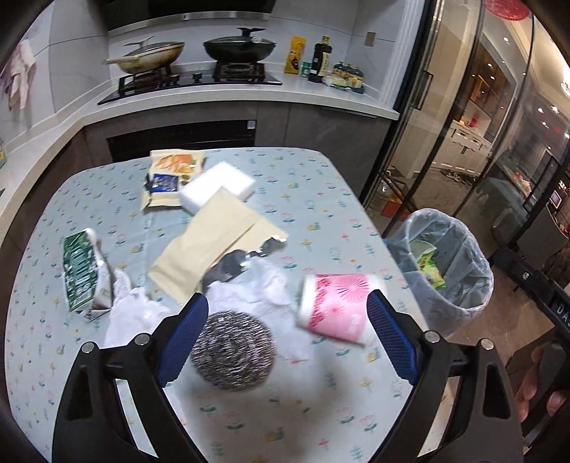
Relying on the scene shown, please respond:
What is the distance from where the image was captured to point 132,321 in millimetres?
165

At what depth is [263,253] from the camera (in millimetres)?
267

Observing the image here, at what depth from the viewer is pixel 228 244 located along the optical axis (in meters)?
0.237

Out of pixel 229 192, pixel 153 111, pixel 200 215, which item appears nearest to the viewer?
pixel 200 215

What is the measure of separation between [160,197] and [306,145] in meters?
0.713

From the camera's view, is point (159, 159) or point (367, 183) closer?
point (159, 159)

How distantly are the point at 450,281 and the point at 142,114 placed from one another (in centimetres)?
104.8

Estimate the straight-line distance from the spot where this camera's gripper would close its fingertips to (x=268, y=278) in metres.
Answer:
0.095

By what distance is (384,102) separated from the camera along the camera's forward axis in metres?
0.863

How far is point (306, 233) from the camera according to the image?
0.311m

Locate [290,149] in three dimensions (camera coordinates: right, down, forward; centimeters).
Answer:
(1.0, -18.6, 47.7)

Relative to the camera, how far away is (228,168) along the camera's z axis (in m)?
0.326

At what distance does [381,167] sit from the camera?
1.061 m

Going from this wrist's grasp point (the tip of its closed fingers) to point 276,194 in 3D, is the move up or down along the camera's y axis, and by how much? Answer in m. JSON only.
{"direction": "up", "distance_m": 0.095}

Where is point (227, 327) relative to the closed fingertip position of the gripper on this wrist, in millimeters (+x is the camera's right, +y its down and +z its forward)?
(-50, 48, 41)

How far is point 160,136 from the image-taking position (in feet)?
2.145

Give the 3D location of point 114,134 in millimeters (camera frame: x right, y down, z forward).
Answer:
(-626, -354, 562)

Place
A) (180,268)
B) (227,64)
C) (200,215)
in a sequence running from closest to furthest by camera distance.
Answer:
(180,268), (200,215), (227,64)

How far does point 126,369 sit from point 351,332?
0.632 ft

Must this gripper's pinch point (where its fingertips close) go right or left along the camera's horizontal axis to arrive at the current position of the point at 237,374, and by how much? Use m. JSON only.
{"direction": "left", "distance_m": 0.041}

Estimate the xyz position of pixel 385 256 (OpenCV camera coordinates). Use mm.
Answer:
(149, 37, 305)

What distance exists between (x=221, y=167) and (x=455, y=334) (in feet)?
1.719

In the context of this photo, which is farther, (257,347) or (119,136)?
(119,136)

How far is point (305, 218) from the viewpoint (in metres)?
0.331

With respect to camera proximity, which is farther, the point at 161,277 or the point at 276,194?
the point at 276,194

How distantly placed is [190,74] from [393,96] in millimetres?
967

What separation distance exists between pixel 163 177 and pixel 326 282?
0.292 meters
